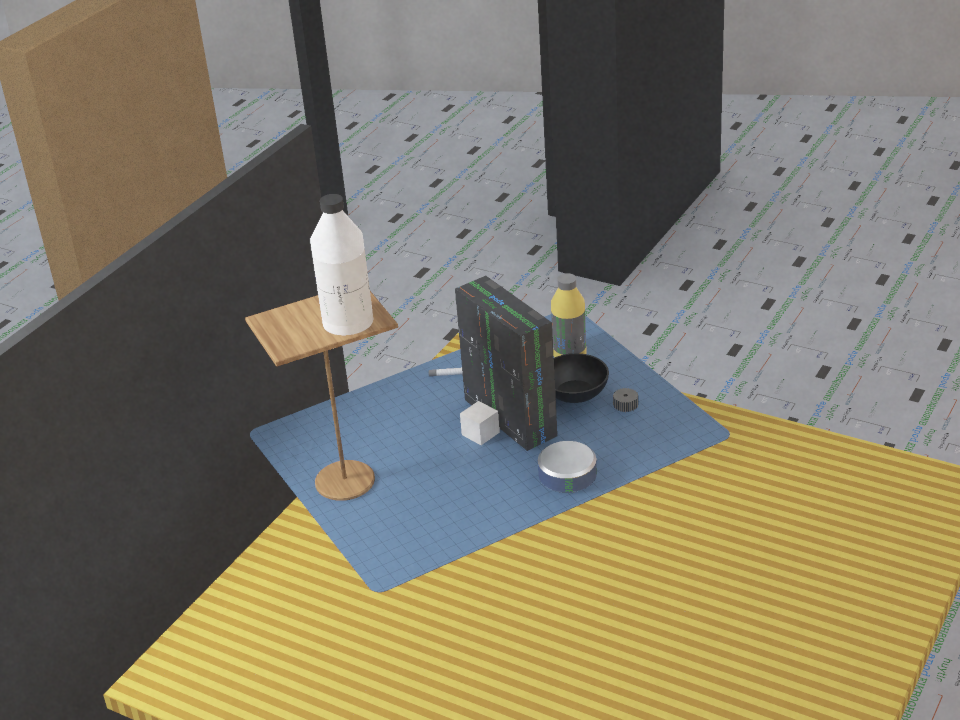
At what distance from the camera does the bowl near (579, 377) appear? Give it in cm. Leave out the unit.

245

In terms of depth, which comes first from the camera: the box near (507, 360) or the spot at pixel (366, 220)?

box near (507, 360)

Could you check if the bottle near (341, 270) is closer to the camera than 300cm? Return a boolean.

true

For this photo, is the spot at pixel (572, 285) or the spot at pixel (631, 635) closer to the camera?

spot at pixel (631, 635)

